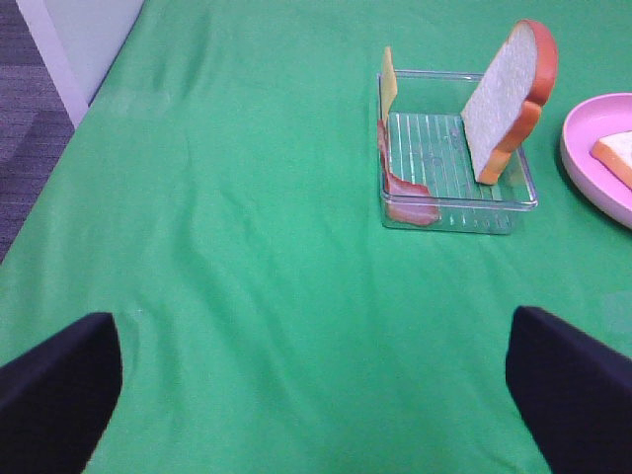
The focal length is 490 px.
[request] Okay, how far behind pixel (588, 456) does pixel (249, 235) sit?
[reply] 36.2 cm
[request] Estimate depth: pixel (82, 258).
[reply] 43.4 cm
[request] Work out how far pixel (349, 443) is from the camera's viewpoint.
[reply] 33.9 cm
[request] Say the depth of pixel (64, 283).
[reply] 41.7 cm
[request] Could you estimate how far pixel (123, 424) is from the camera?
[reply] 34.5 cm
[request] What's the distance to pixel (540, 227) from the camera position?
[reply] 46.7 cm
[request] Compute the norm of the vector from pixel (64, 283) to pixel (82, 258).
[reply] 2.7 cm
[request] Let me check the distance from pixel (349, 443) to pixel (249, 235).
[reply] 19.9 cm
